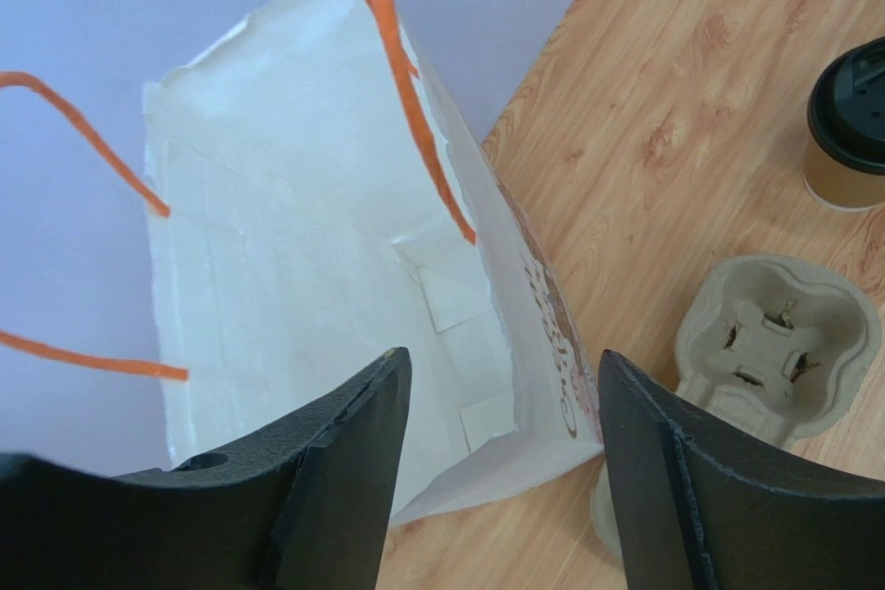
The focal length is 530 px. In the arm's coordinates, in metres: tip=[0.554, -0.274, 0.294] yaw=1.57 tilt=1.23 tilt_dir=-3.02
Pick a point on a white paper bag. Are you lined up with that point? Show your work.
White paper bag: at (319, 269)
Spot straight below the gripper: (626, 441)
Offset right in the picture ~ -0.161 m
Offset up in the picture ~ 0.093 m
Picture right, in the arm's axes = (cos(yaw), sin(yaw)) = (cos(1.57), sin(1.57)) = (0.001, 1.000)
Picture up, in the arm's axes = (-sin(yaw), cos(yaw)) = (-1.000, 0.001)
Move = offset right * picture right + offset up * picture up = -0.161 * (0.001, 1.000) + 0.093 * (-1.000, 0.001) = (-0.093, -0.161) m
New position = tip + move = (0.554, -0.274) + (-0.093, -0.161) = (0.461, -0.435) m
Length of the move = sqrt((-0.093)**2 + (-0.161)**2) = 0.186 m
Lined up (within 0.02 m)? 0.186 >= 0.02, so no
